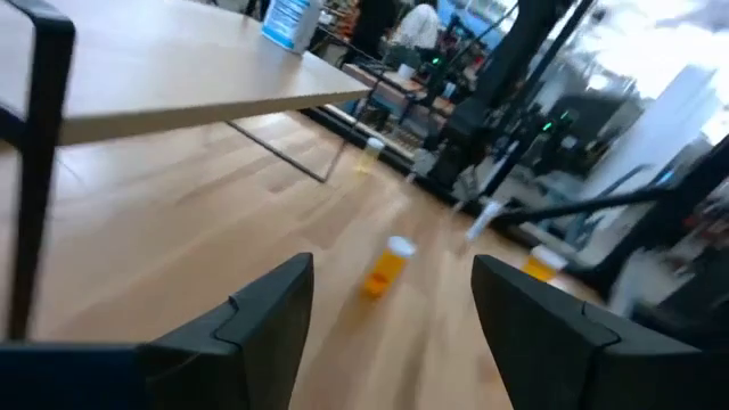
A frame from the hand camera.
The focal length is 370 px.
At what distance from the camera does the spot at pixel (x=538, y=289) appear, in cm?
About 8.0 cm.
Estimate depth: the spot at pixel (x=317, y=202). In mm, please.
About 478 mm.
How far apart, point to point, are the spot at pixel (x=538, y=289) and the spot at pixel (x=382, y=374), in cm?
About 24.6 cm.
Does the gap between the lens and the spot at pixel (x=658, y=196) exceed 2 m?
No.
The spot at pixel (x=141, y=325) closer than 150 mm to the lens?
No.
